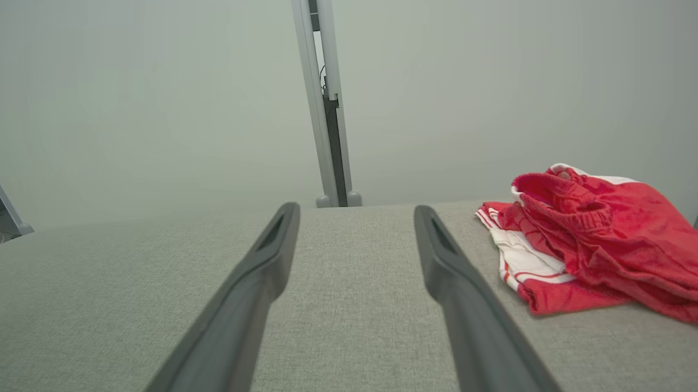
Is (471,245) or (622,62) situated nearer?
(471,245)

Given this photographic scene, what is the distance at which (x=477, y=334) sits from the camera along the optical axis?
0.207 feet

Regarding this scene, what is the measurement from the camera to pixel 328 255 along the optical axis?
328 millimetres

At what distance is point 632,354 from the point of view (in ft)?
0.597

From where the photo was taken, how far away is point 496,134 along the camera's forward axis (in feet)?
2.402

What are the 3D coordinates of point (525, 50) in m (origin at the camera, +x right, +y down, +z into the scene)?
(0.396, -0.328, 0.653)

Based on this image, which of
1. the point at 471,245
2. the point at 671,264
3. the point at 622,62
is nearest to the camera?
the point at 671,264

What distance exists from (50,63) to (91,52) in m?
0.135

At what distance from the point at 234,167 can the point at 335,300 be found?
673mm

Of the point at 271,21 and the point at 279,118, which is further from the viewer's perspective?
the point at 279,118

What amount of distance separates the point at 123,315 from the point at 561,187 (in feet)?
1.431

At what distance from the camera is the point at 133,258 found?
37.1 centimetres

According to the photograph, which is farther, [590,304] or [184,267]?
[184,267]

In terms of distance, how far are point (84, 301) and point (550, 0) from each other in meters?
0.933

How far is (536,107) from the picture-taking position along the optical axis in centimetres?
69.6

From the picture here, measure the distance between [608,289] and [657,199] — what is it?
0.138 metres

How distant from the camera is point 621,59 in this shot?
2.076ft

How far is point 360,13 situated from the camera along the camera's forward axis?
66.6cm

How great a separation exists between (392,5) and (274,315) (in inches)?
26.55

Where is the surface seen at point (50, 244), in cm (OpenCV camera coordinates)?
(-46.6, 7.5, 44.5)

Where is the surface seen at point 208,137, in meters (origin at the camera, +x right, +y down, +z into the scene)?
(-0.378, -0.156, 0.806)

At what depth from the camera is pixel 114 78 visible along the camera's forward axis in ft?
2.523

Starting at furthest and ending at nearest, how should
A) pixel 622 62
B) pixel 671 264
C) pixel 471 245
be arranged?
pixel 622 62
pixel 471 245
pixel 671 264
